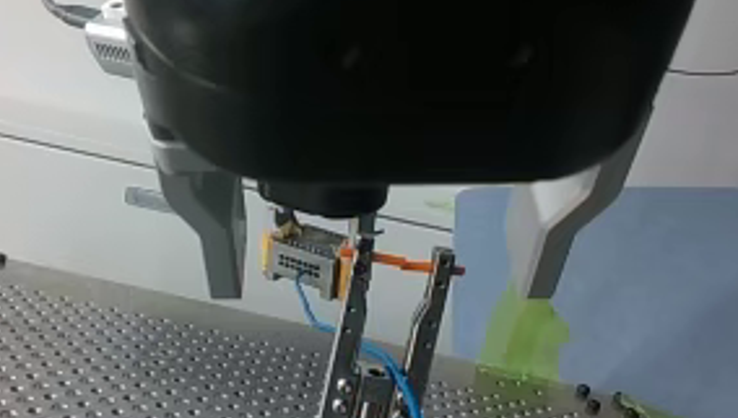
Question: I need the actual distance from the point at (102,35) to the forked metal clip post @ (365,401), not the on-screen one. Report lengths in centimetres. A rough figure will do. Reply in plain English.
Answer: The Euclidean distance from the point at (102,35) to the forked metal clip post @ (365,401) measures 22 cm.

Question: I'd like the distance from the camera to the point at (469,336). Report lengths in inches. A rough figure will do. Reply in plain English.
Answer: Looking through the camera, the point at (469,336) is about 36 in away.

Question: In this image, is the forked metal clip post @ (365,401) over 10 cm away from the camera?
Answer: yes

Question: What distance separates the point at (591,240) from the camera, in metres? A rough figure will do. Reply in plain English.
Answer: The depth of the point at (591,240) is 1.03 m.

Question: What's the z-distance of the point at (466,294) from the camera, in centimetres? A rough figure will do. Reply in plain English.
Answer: The distance from the camera to the point at (466,294) is 96 cm.

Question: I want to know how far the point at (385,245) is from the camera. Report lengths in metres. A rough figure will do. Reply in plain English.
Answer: Looking through the camera, the point at (385,245) is about 1.11 m away.

